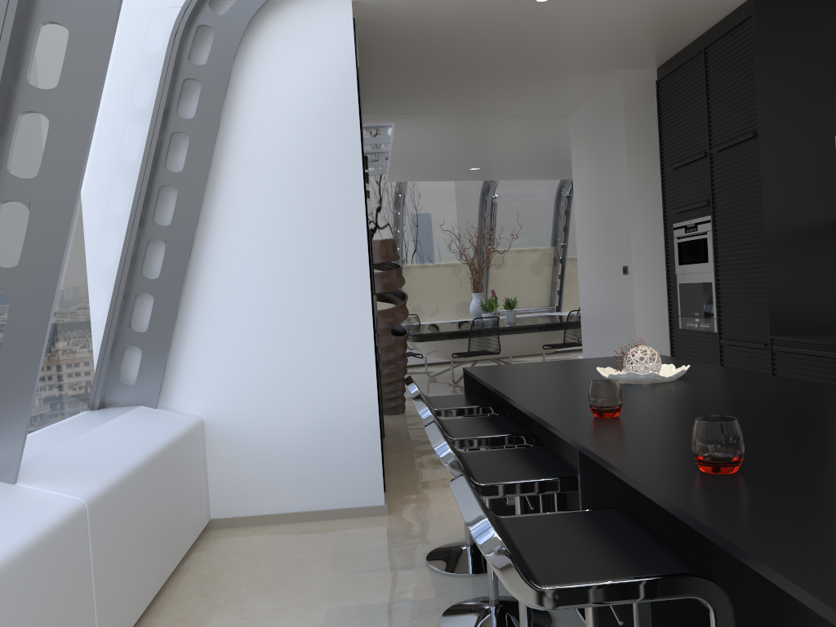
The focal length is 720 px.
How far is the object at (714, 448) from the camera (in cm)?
144.2
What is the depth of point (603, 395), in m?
2.049
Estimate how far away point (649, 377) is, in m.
2.784
